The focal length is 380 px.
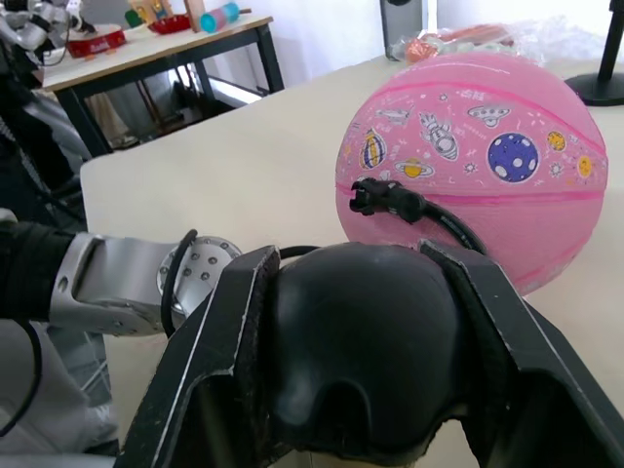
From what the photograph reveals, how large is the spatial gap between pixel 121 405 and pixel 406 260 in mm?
296

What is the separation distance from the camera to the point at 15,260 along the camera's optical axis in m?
0.220

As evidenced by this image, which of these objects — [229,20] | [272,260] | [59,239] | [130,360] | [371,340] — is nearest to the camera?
[371,340]

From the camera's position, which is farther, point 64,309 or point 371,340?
point 64,309

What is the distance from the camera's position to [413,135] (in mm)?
215

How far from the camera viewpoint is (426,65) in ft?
0.796

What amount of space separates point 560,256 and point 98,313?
284mm

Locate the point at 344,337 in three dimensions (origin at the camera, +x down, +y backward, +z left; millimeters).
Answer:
(17, -61, -5)

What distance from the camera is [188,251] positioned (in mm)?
249

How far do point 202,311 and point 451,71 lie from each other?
222 millimetres

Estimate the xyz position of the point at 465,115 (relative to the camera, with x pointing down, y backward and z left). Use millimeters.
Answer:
(-63, -206, -82)

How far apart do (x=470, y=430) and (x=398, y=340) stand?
0.077 feet

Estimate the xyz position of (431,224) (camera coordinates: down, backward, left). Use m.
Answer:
(-0.003, -0.207, -0.064)

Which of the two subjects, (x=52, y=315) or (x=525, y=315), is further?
(x=52, y=315)

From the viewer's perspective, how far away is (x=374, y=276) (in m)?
0.068

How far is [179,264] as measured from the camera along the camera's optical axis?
239mm

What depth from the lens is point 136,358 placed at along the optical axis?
12.54 inches

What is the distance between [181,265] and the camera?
0.241 meters

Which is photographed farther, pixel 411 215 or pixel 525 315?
pixel 411 215

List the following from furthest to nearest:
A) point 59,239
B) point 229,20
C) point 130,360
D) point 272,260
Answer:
point 229,20 > point 130,360 > point 59,239 > point 272,260

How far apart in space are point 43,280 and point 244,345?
0.733ft

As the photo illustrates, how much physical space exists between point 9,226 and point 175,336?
230 mm

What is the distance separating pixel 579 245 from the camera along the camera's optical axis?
0.223m
